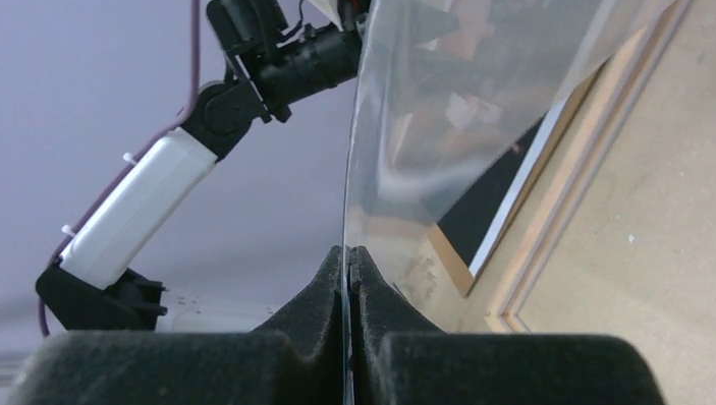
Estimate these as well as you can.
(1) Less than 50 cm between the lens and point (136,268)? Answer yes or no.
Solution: no
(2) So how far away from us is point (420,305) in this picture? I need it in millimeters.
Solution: 625 mm
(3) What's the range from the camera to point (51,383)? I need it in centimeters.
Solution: 3.2 cm
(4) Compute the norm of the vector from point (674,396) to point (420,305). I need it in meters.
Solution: 0.349 m
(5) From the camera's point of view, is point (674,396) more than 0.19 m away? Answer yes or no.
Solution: yes
